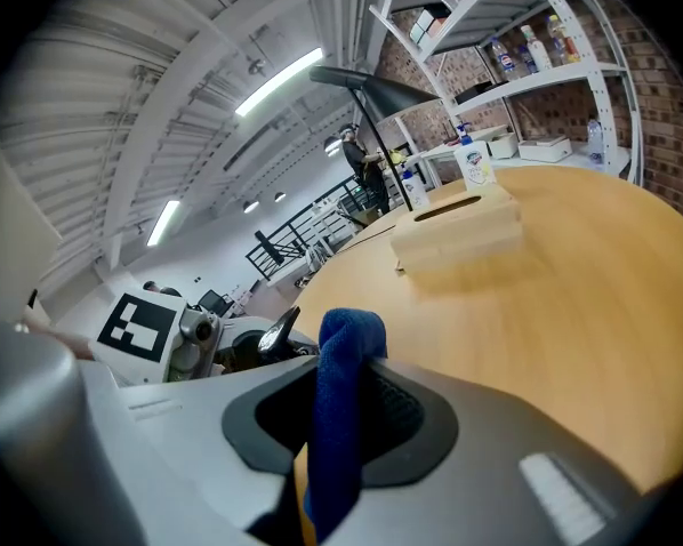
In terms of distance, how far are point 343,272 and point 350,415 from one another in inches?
17.71

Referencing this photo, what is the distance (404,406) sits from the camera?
0.061 metres

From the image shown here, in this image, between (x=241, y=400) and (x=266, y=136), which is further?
(x=266, y=136)

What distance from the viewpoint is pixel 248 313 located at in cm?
339.8

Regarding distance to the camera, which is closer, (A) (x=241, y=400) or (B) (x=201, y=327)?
(A) (x=241, y=400)

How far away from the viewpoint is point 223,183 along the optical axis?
3.377m

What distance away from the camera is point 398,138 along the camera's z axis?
273.5 centimetres

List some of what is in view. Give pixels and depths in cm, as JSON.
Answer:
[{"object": "blue cloth", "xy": [342, 409], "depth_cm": 7.4}]

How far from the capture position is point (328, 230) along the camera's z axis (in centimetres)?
313.3

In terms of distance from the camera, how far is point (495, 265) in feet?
0.699

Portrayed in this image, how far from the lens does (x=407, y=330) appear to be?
0.783 ft

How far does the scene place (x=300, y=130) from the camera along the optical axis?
3251 mm

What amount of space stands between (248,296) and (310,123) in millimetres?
4372

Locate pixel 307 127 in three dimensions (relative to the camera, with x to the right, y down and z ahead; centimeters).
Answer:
(-79.4, -335.6, 326.1)

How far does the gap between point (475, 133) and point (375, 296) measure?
1844 millimetres

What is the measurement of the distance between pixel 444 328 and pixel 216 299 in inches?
171.12

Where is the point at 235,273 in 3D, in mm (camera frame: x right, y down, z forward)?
(-2709, 15, 4058)

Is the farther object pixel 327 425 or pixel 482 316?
pixel 482 316
